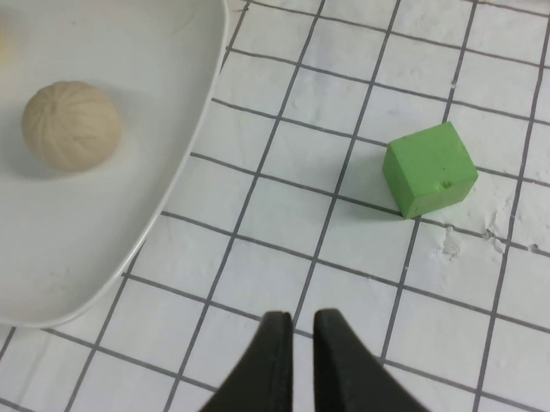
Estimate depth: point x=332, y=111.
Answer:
32.3 cm.
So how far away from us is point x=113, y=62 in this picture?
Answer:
33.4 cm.
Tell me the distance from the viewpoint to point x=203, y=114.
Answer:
30.4 cm.
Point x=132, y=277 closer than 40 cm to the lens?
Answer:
Yes.
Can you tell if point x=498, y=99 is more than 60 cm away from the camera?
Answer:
No.
